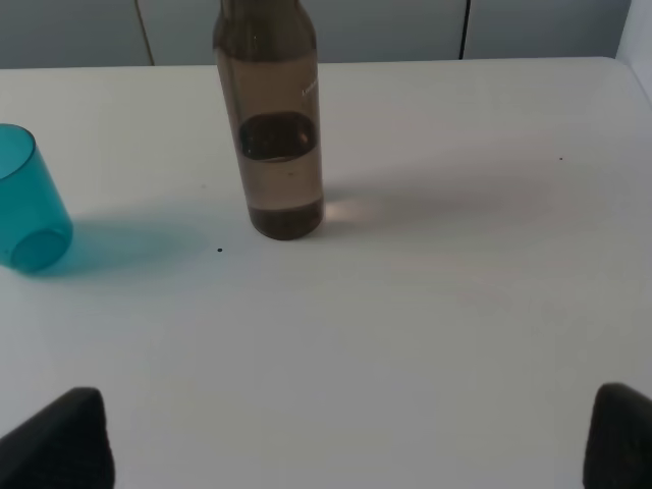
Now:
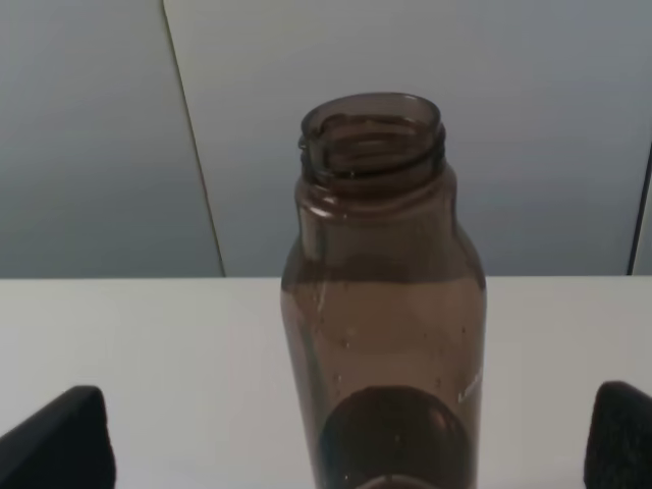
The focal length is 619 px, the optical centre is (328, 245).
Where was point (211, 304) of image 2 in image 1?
[127, 75]
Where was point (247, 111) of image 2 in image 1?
out of view
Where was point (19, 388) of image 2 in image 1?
out of view
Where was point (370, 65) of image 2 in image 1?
out of view
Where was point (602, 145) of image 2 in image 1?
out of view
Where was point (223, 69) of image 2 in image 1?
out of view
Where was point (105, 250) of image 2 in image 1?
[22, 44]
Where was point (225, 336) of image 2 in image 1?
[141, 96]
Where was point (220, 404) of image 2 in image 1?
[145, 136]
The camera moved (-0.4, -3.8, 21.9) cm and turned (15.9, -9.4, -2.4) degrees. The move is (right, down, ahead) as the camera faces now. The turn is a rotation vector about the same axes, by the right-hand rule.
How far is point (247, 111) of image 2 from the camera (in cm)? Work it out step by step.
In image 1: out of view, so can't triangulate
Estimated depth ≈ 55.8 cm
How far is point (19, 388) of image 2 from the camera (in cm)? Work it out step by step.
In image 1: out of view, so can't triangulate
Estimated depth ≈ 40.1 cm
